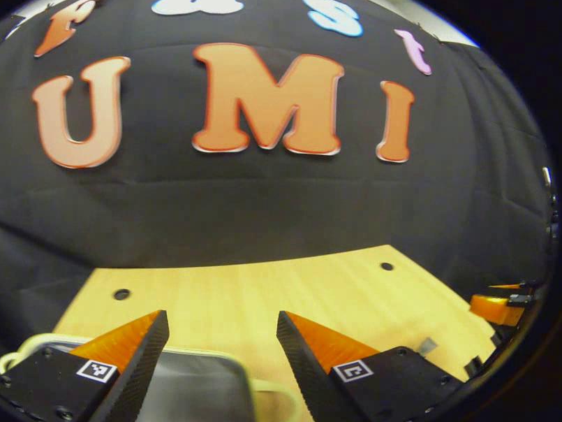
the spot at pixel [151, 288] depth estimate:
493 mm.
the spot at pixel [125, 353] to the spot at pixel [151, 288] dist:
527 mm.
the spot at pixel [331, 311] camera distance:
438 mm.
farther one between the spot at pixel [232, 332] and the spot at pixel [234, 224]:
The spot at pixel [234, 224].
